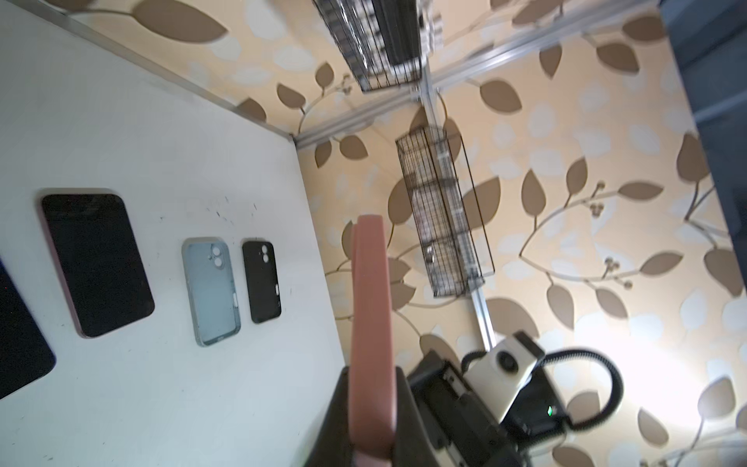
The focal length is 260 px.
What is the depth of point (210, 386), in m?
0.38
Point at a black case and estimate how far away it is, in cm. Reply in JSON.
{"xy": [262, 281], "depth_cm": 52.1}
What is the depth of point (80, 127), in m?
0.31
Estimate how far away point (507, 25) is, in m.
0.59
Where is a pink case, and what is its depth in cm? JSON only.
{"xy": [370, 323], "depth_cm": 6.9}
